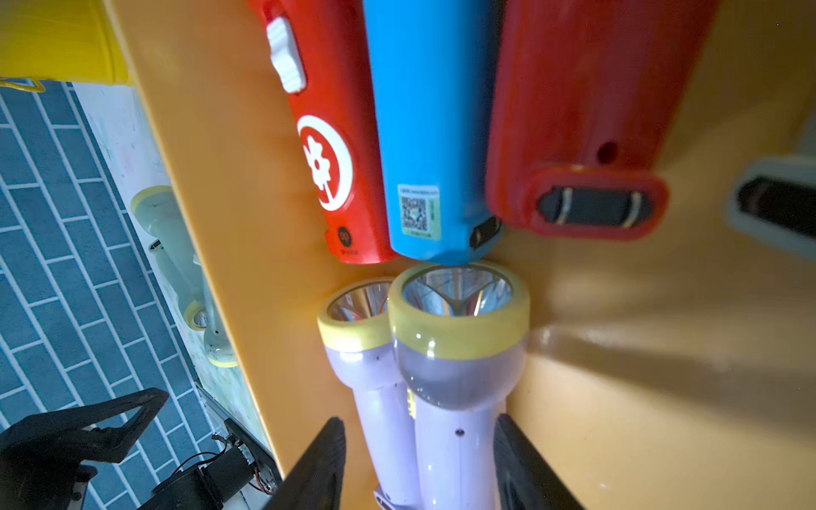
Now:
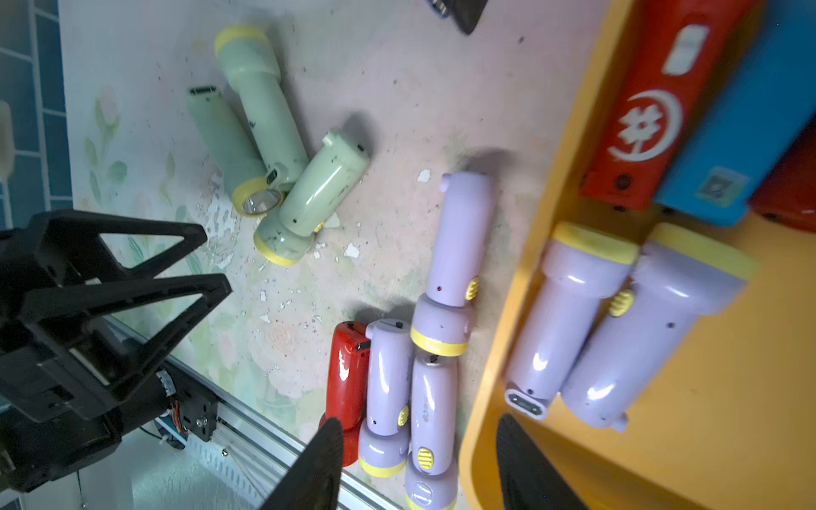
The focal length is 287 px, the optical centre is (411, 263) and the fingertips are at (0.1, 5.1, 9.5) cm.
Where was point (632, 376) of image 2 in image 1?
[454, 497]
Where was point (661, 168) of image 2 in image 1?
[379, 203]
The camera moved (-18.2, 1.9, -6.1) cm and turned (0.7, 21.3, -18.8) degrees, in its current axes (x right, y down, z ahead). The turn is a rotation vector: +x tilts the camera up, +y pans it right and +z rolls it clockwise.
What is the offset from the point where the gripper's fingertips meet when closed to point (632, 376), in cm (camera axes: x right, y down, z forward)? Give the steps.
Same point in image 1: (454, 497)
Lens distortion: small
Corrected for the turn = (454, 497) rotated by (-0.7, -21.3, 18.8) degrees = (262, 502)
Parallax in x = 262 - 632 = -370 px
Pixels from centre = 262 - 411 = -149 px
Depth = (focal length · move right - pixels from centre · move ahead) / parallax = (287 · (-18.2) - (-149) · (-6.1)) / (-370) = (-5223.4 - 908.9) / (-370) = -6132.3 / (-370) = 16.6 cm
Right of the camera ≈ 12.8 cm
Down from the camera ≈ 6.1 cm
Offset = (right, down, depth) - fingertips = (12.8, 6.1, 16.6) - (0.1, 5.1, 9.5) = (12.7, 1.0, 7.1) cm
Would the fingertips close on that exact spot? no
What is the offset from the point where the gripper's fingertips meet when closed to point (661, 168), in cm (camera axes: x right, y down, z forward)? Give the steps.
Same point in image 1: (379, 203)
Lens distortion: small
Corrected for the turn = (379, 203) rotated by (-0.7, -21.3, 18.8) degrees = (287, 174)
Parallax in x = 287 - 661 = -374 px
Pixels from centre = 287 - 411 = -124 px
Depth = (focal length · move right - pixels from centre · move ahead) / parallax = (287 · (-18.2) - (-124) · (-6.1)) / (-374) = (-5223.4 - 756.4) / (-374) = -5979.8 / (-374) = 16.0 cm
Right of the camera ≈ 14.0 cm
Down from the camera ≈ -5.0 cm
Offset = (right, down, depth) - fingertips = (14.0, -5.0, 16.0) - (0.1, 5.1, 9.5) = (13.9, -10.1, 6.5) cm
Would the fingertips close on that exact spot? no
